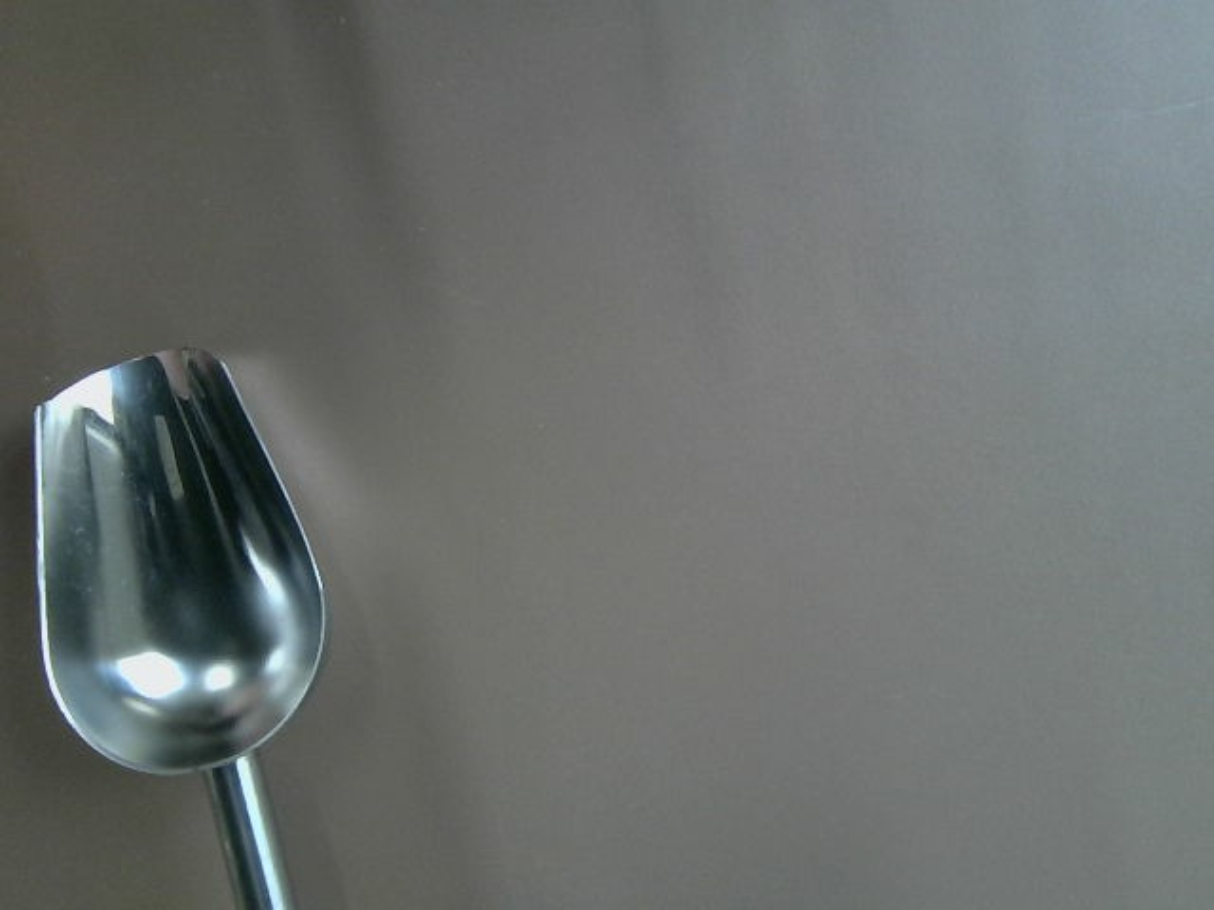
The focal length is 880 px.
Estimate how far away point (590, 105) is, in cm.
32.7
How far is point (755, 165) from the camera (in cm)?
33.2
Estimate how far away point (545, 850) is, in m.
0.353
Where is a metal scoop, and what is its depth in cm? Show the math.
Location: (179, 582)
Opposite edges: (42, 633), (322, 627)
Apparent size = √((322 - 42)² + (633 - 627)²) = 280 px
True size ≈ 9.5 cm
Depth = focal length · true size / apparent size = 880 · 9.5 / 280 = 29.9 cm
